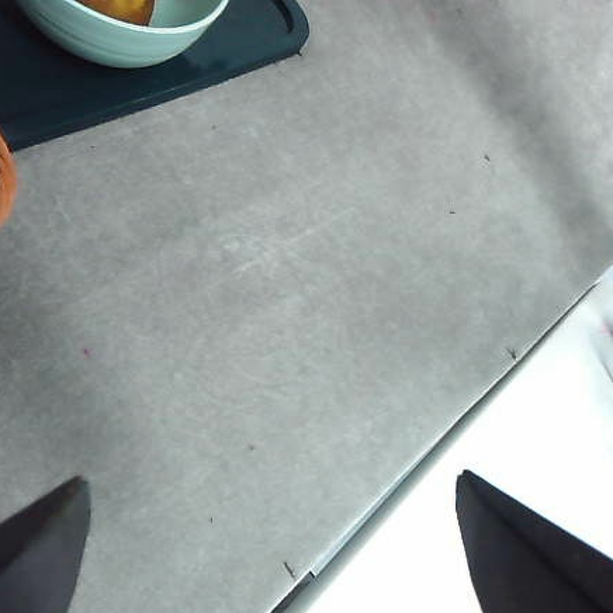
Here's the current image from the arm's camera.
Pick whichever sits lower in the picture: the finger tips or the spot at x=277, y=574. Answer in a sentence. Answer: The spot at x=277, y=574 is lower in the picture.
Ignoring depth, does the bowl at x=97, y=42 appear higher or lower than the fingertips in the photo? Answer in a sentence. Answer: In the photo, the bowl at x=97, y=42 appears higher than the fingertips.
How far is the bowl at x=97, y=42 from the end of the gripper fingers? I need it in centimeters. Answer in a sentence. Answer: The distance from the fingertips to the bowl at x=97, y=42 is 27.0 cm.
